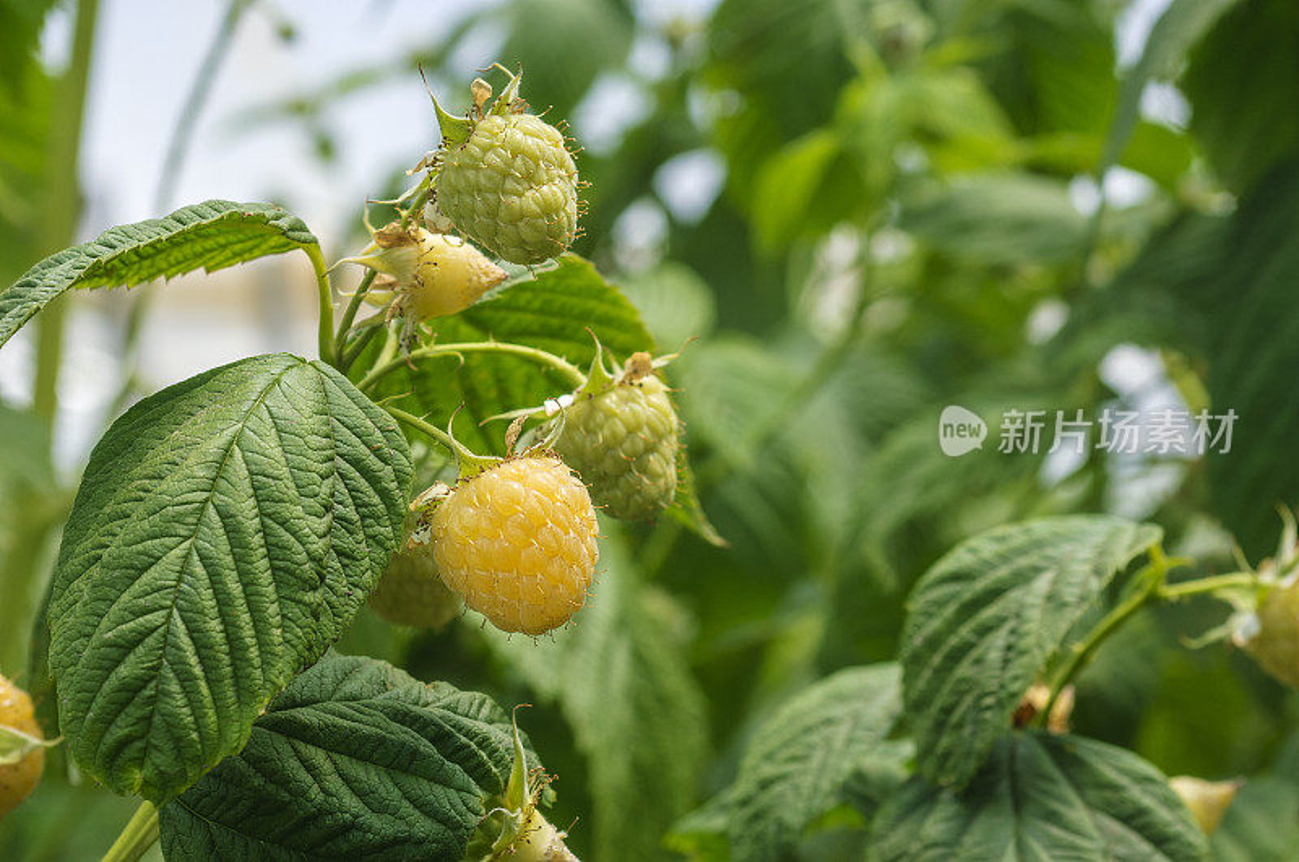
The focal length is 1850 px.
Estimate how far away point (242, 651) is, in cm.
20.0
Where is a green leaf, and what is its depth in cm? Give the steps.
Location: (215, 562)
Endpoints: (88, 770), (332, 370)
Apparent span = sqrt((332 - 88)^2 + (770 - 370)^2) = 469 px
Real span: about 5.2 cm
Depth = focal length * real span / apparent span = 1850 * 5.2 / 469 = 20.5 cm
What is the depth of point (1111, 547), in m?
0.286
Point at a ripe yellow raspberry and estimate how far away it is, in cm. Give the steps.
Location: (518, 543)
Endpoints: (504, 461), (535, 633)
Apparent span = sqrt((535 - 504)^2 + (633 - 461)^2) = 175 px
Real span: about 2.1 cm
Depth = focal length * real span / apparent span = 1850 * 2.1 / 175 = 22.2 cm
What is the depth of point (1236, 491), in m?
0.374
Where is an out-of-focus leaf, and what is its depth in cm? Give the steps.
Location: (1001, 627)
Endpoints: (916, 750), (1088, 517)
Apparent span = sqrt((1088 - 916)^2 + (750 - 517)^2) = 290 px
Real span: about 4.4 cm
Depth = focal length * real span / apparent span = 1850 * 4.4 / 290 = 28.1 cm
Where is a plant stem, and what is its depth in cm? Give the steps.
Location: (479, 349)
Endpoints: (366, 375), (575, 366)
Apparent span = sqrt((575 - 366)^2 + (375 - 366)^2) = 209 px
Real span: about 2.7 cm
Depth = focal length * real span / apparent span = 1850 * 2.7 / 209 = 23.9 cm
